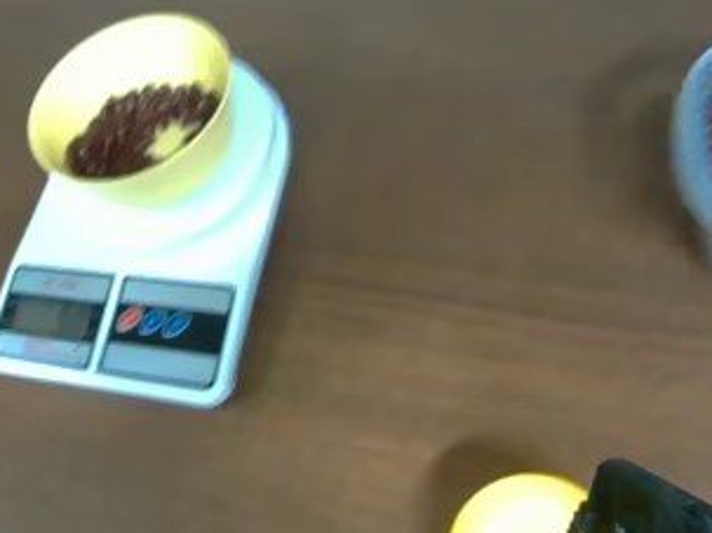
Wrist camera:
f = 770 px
How much distance lies between the point at (x=384, y=109) and the point at (x=666, y=489), point to point in inches?
=> 16.0 in
Is it more than 30 in from the camera to the point at (x=506, y=233)? True or false?
=> false
Say whether the point at (x=666, y=489) sits closer to the lens than the point at (x=384, y=109) does. True or false?
=> true
Compare the point at (x=12, y=174) with the point at (x=8, y=376): which one is closer to the camera?
=> the point at (x=8, y=376)
